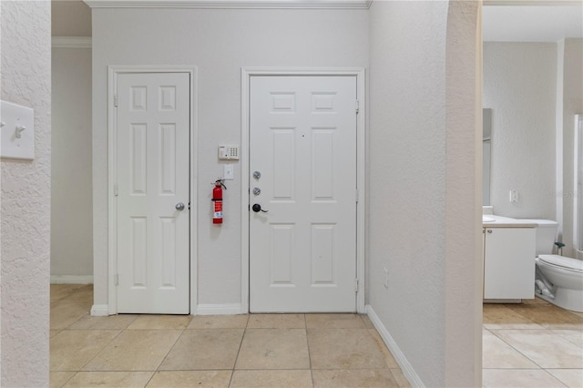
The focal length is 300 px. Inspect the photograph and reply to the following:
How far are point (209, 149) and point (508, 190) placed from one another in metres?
3.13

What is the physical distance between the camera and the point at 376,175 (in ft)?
7.70

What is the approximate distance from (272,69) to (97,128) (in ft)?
5.16

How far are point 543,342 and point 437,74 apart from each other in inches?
81.8

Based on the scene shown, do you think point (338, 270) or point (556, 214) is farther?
point (556, 214)

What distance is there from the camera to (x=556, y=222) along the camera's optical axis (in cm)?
306

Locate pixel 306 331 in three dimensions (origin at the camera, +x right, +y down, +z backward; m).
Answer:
(0.11, 1.04, -2.23)

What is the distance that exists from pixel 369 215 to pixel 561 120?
248 centimetres

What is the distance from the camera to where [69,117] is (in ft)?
10.8

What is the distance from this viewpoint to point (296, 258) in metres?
2.57

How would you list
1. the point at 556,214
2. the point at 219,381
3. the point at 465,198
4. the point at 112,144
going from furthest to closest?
the point at 556,214 > the point at 112,144 > the point at 219,381 > the point at 465,198

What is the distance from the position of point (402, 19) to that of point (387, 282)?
1.71 meters

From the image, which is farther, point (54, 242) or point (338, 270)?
point (54, 242)

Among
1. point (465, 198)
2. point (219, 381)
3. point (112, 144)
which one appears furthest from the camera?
point (112, 144)

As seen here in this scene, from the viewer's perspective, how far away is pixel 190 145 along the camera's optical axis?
2.52 metres

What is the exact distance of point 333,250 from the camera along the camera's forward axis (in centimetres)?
257

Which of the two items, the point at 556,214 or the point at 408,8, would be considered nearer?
the point at 408,8

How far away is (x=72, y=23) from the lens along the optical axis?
2986 millimetres

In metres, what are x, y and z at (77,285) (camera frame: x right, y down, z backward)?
(-2.35, 1.01, -3.26)

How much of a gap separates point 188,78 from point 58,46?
1.99m

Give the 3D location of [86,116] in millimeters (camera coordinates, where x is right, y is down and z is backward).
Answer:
(-2290, -868, -3307)

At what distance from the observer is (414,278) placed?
5.41 ft

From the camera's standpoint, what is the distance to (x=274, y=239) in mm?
2561
